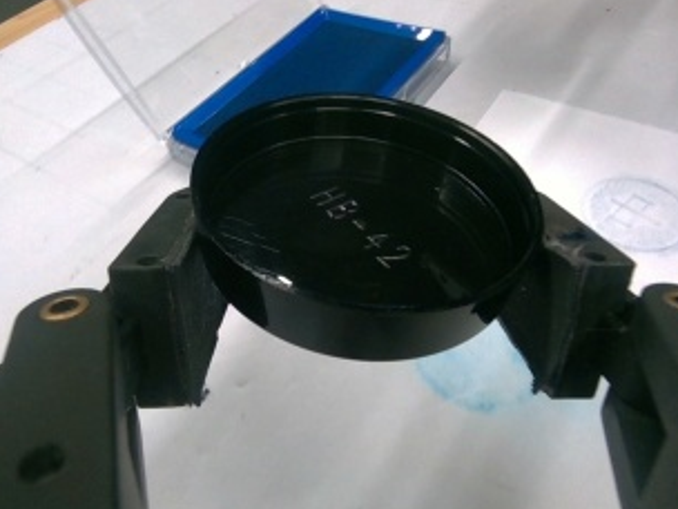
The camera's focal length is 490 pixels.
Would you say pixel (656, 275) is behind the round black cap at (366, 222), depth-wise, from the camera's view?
yes
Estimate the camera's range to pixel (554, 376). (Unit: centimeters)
approx. 8.2 cm
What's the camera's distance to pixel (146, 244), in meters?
approx. 0.080 m
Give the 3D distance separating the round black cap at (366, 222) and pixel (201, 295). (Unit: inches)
approx. 1.4 in
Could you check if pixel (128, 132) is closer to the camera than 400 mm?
yes
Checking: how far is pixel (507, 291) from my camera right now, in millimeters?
approx. 78 mm
